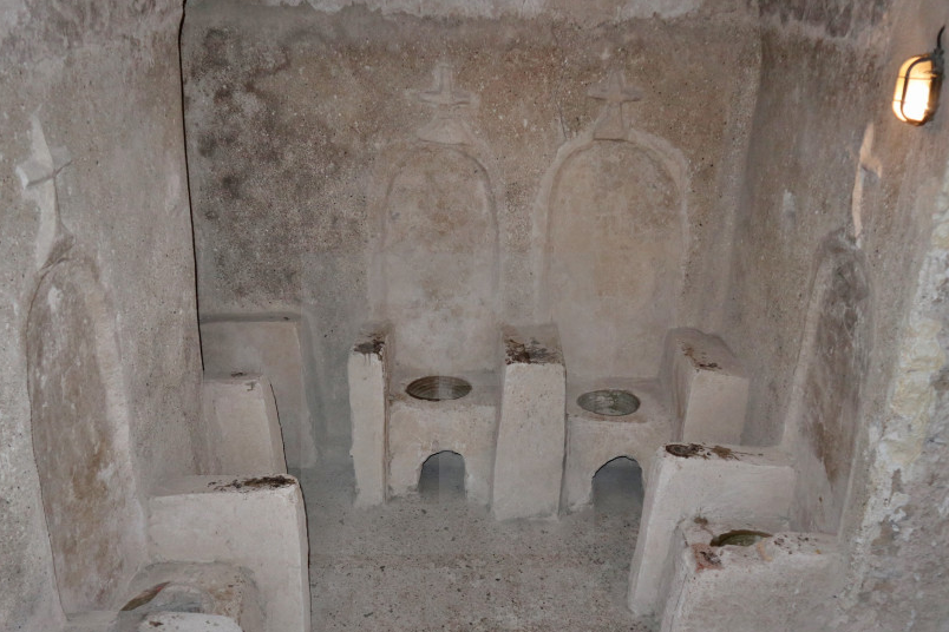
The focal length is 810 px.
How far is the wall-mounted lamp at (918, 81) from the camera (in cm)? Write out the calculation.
Edge pixels: (941, 25), (920, 125)
Physical size: about 36.7 cm
Apparent size = sqrt((941 - 920)^2 + (125 - 25)^2) = 102 px
Depth = focal length * physical size / apparent size = 810 * 36.7 / 102 = 291.4 cm
